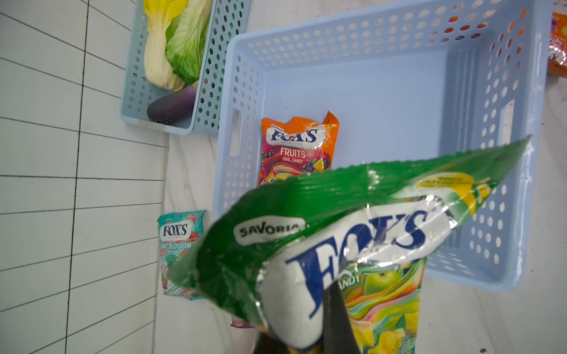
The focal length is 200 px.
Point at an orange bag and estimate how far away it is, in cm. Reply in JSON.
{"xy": [298, 143], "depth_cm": 28.0}
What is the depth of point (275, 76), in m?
0.340
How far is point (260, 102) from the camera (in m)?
0.341
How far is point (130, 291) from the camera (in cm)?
42.2
